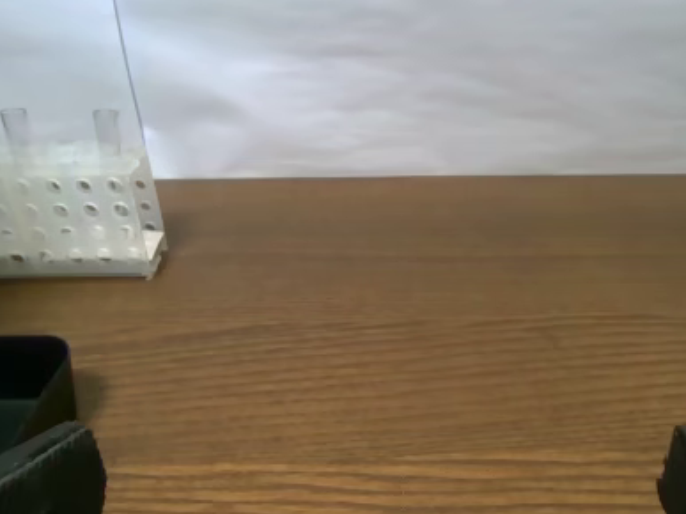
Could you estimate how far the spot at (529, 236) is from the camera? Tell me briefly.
About 50.8 centimetres.
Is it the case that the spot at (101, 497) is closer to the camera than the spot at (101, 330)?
Yes
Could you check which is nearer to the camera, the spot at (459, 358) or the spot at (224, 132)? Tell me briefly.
The spot at (459, 358) is nearer.
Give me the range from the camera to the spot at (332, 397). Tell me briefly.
34.5 centimetres, roughly.
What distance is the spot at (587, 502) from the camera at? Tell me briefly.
Roughly 27.5 centimetres.
